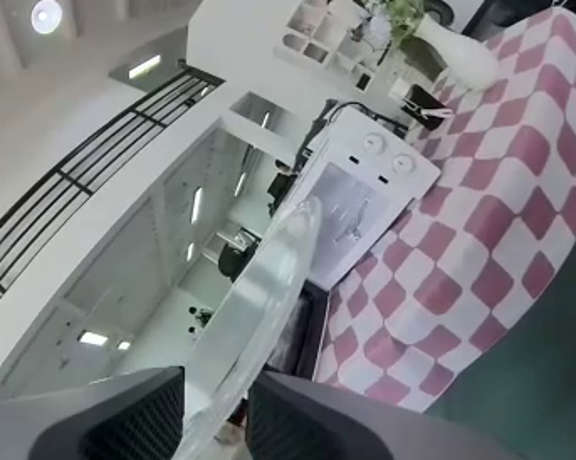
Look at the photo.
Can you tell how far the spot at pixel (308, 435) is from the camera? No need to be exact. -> 7 centimeters
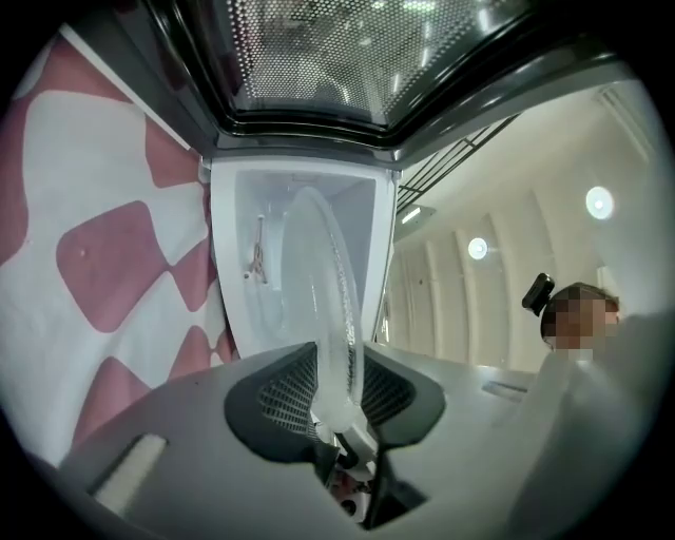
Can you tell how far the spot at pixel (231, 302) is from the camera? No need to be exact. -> 20 centimeters
